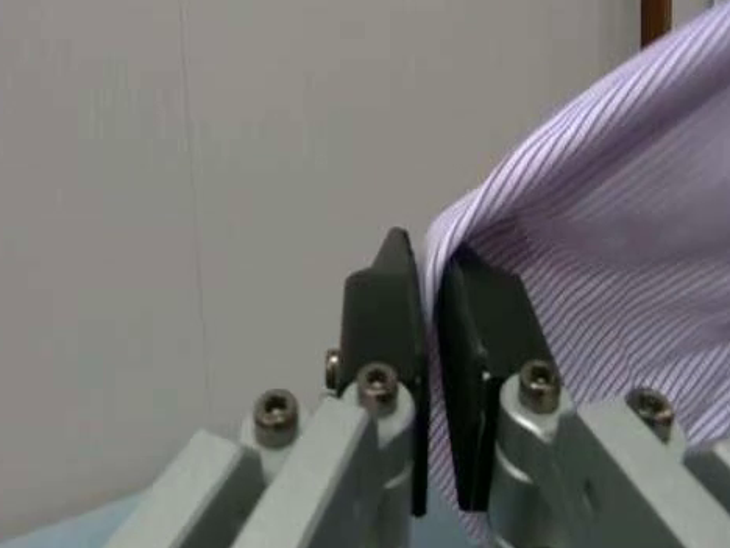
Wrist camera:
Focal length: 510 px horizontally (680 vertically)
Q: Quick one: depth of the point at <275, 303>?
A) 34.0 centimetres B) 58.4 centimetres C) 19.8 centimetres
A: B
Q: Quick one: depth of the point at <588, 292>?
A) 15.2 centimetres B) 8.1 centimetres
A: A
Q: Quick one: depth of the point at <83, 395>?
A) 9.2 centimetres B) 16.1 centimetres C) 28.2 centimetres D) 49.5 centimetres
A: D
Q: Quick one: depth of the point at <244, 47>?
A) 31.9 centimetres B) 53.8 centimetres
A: B
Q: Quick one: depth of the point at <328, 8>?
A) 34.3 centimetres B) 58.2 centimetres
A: B
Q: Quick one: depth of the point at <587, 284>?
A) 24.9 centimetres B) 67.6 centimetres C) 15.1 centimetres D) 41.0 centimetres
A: C
